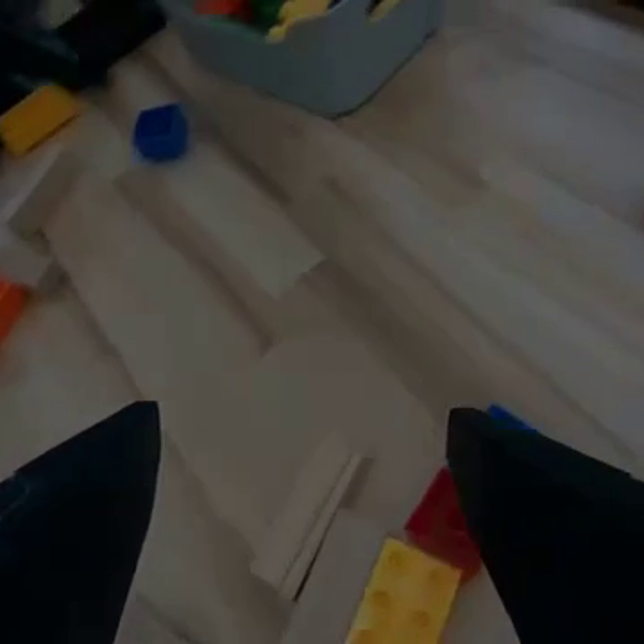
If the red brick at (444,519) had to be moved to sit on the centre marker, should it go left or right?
Left.
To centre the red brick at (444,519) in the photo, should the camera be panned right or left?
Right.
